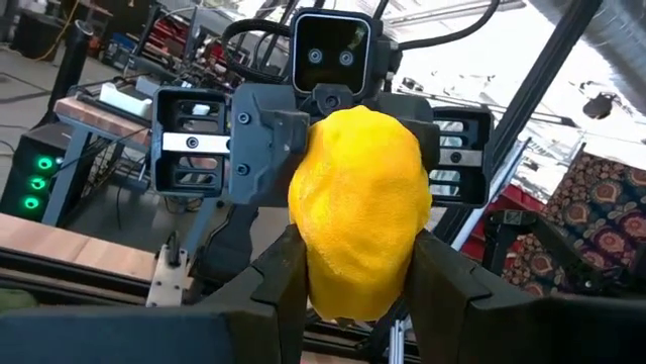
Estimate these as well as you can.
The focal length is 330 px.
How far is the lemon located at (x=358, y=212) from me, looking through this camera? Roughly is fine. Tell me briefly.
The camera sees the lemon located at (x=358, y=212) at a depth of 9 cm.

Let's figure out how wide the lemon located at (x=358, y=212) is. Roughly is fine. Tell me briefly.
The real width of the lemon located at (x=358, y=212) is roughly 4 cm.

